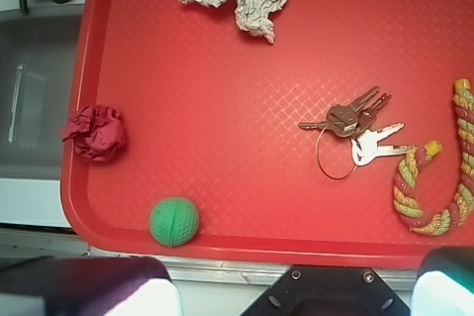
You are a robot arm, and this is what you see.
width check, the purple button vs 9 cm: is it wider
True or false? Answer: This photo doesn't show any purple button.
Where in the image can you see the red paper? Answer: x=94, y=134
